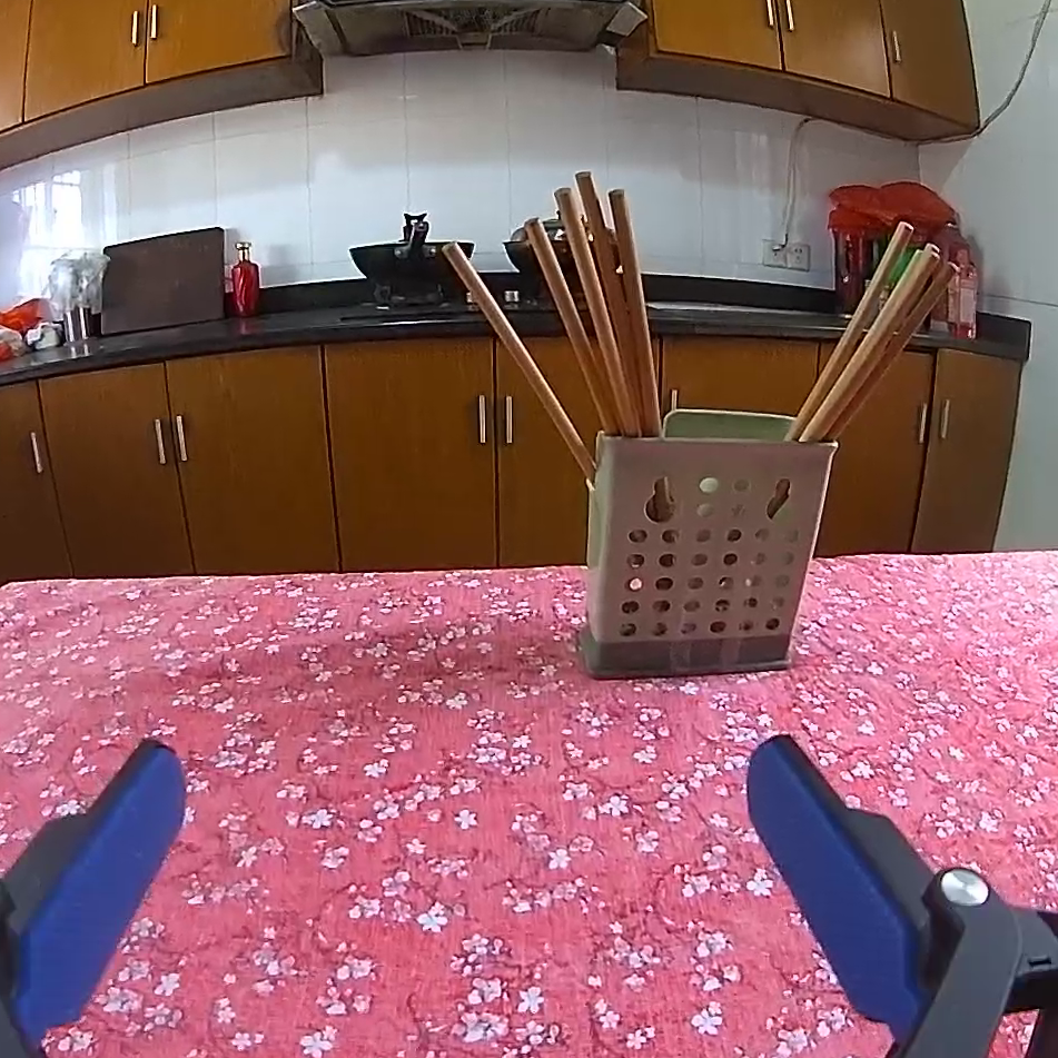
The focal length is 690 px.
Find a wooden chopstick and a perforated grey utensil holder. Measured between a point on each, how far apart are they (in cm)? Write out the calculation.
Wooden chopstick: at (506, 332), depth ≈ 30.3 cm
Perforated grey utensil holder: at (698, 577), depth ≈ 36.7 cm
Offset in the image plane ≈ 15.9 cm
Depth offset = 36.7 - 30.3 = 6.4 cm
Total distance = √(offset in the image plane² + depth offset²) = √(15.9² + 6.4²) = 17.1 cm
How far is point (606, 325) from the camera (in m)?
0.281
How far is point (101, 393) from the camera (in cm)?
146.4
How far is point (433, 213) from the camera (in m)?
1.850
